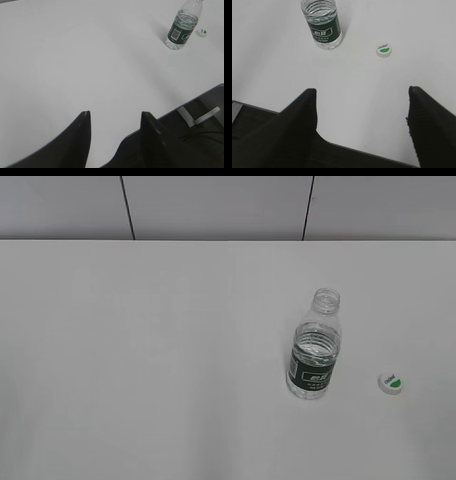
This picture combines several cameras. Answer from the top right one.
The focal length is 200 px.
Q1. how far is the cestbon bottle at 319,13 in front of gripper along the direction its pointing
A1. 24.4 cm

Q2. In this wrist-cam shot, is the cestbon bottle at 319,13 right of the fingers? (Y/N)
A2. N

